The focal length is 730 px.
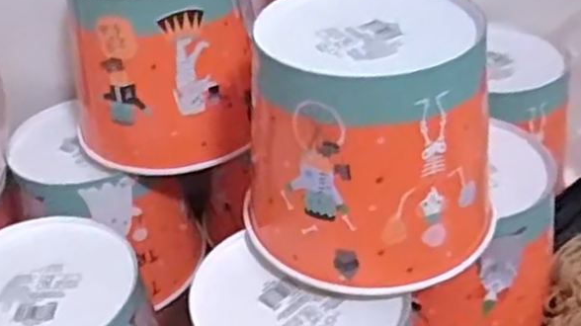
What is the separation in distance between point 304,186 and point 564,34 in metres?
0.43

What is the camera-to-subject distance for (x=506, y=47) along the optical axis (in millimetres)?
696

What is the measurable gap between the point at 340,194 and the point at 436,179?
0.174 feet

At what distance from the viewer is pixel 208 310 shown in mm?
439

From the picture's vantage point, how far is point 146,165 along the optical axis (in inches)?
21.46

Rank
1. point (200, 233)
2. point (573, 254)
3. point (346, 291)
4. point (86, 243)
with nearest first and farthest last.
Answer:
point (346, 291) < point (86, 243) < point (573, 254) < point (200, 233)

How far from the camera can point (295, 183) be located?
41.9 centimetres

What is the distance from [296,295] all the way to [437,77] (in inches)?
6.36

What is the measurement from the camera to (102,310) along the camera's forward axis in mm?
450

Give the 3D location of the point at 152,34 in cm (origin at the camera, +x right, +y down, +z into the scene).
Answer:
(-9.4, -8.8, 49.1)

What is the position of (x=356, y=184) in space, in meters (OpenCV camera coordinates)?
(0.035, 0.011, 0.402)

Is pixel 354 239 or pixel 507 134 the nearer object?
pixel 354 239

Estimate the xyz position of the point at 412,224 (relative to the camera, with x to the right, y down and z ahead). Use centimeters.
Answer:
(6.8, 3.4, 41.7)

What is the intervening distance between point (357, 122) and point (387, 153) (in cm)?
2.4

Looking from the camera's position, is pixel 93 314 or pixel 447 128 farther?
pixel 93 314

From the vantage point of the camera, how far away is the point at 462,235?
0.44 m

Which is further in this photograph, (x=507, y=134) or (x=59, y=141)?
(x=59, y=141)

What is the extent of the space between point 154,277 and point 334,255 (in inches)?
8.81

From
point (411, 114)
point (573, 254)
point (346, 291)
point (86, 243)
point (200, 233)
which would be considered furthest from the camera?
point (200, 233)

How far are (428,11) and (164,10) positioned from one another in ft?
0.57

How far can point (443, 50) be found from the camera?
406 mm

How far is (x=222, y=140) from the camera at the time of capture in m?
0.55

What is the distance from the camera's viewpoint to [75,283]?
0.47 meters
